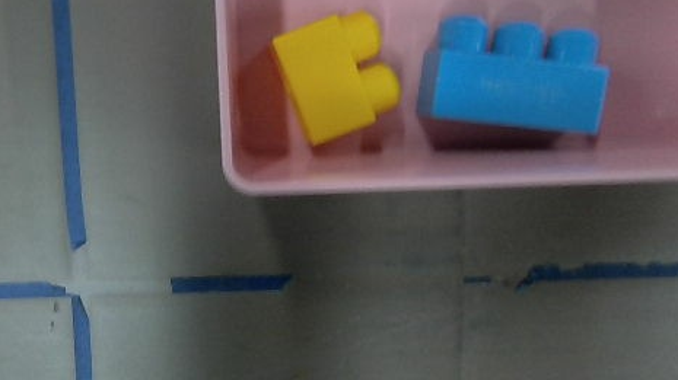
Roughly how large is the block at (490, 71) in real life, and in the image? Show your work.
Actual size ≈ 10.1 cm
Edge pixels: (423, 64), (607, 85)
Apparent size = √((607 − 423)² + (85 − 64)²) = 185 px
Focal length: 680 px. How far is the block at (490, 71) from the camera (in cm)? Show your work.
Distance = focal length × actual size ÷ apparent size = 680 × 10.1 ÷ 185 = 37.1 cm
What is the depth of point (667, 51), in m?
0.406
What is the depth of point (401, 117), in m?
0.405
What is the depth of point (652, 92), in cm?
41.0
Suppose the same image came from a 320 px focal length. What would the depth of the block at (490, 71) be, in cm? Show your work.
Distance = focal length × actual size ÷ apparent size = 320 × 10.1 ÷ 185 = 17.5 cm
